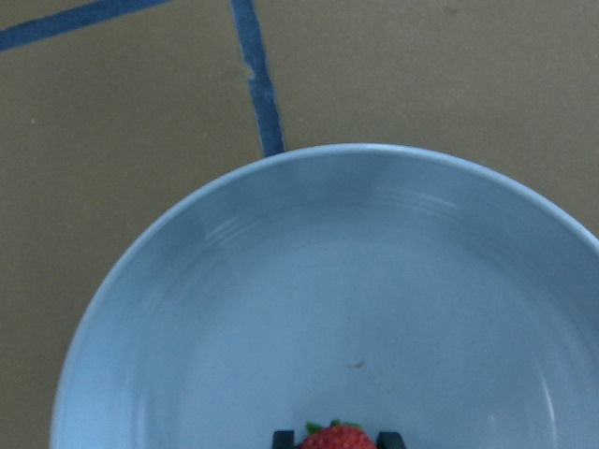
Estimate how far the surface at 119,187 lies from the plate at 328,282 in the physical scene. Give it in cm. 9.4
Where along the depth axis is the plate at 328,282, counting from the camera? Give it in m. 0.161
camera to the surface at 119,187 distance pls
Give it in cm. 17.8
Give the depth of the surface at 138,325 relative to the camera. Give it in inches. 6.2
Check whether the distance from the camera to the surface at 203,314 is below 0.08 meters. No
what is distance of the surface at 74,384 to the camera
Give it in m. 0.146
